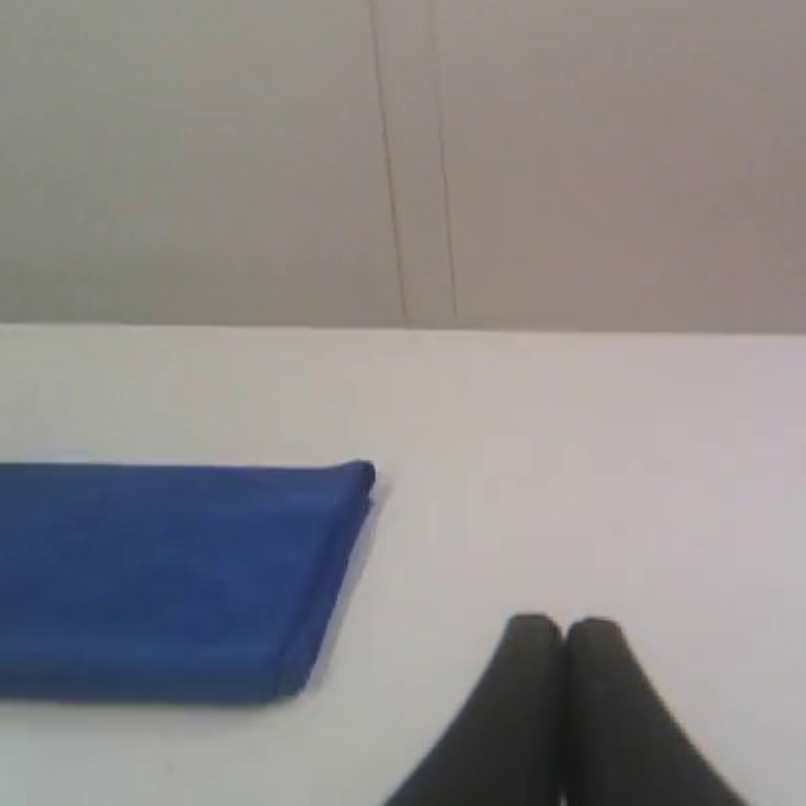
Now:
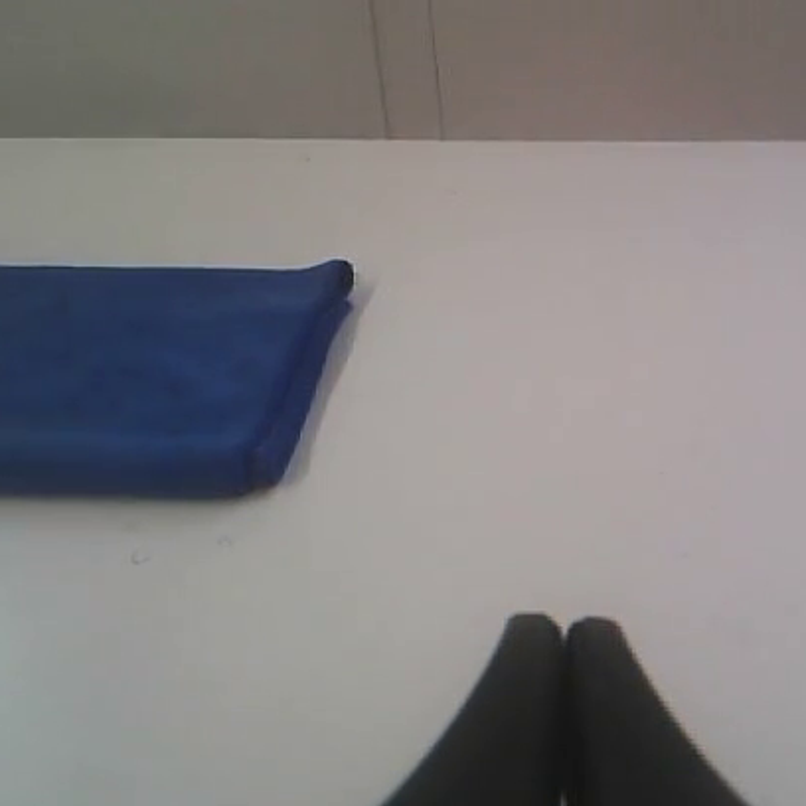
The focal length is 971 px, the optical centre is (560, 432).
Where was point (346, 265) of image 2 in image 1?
[369, 466]
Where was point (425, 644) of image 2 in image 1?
out of view
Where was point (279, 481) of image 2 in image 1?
[304, 686]
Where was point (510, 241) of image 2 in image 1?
[518, 433]
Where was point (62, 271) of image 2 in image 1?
[106, 473]
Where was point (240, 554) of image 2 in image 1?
[268, 767]
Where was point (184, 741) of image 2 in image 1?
out of view
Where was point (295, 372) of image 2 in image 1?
[320, 575]
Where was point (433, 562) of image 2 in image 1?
hidden
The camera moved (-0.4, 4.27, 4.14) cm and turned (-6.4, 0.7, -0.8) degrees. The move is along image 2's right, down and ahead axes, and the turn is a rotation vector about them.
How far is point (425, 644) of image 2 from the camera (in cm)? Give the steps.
Same point in image 1: out of view, so can't triangulate
Depth ≈ 32.5 cm
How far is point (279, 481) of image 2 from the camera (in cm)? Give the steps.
Same point in image 1: (304, 686)
Lens distortion: small
Without the rotation = (304, 686) rotated by (6.4, -0.7, 0.8) degrees = (294, 570)
Parallax in y = 570 − 481 = 89 px
Pixels from centre = 570 − 432 = 138 px
Depth = (focal length × move down − pixels from centre × move ahead) / parallax = (971 × 4.27 − 138 × 4.14) / 89 = (4146.17 − 571.32) / 89 = 3574.85 / 89 = 40.2 cm
